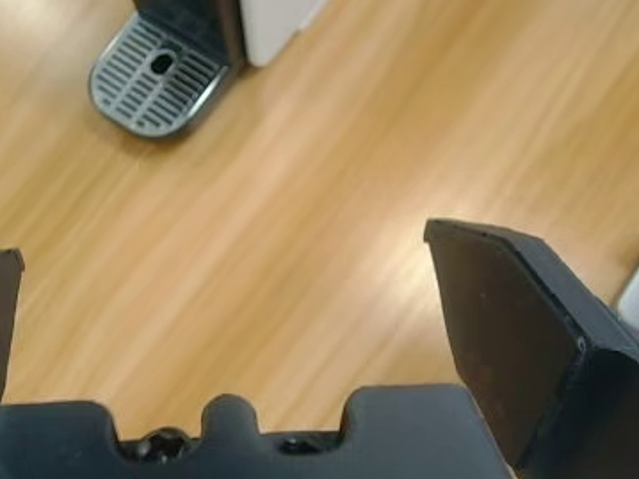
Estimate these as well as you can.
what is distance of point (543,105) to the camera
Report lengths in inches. about 15.5 in
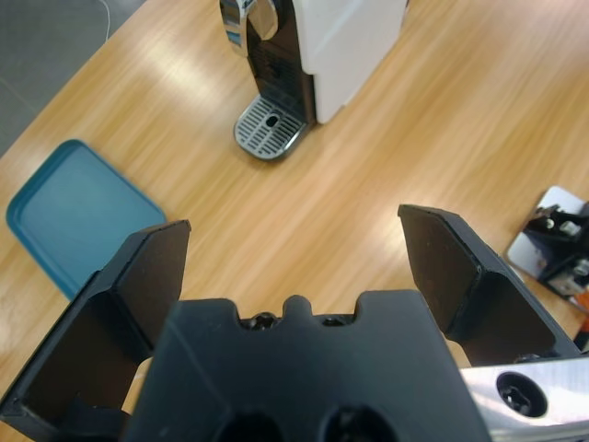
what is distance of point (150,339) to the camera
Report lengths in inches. about 3.4 in
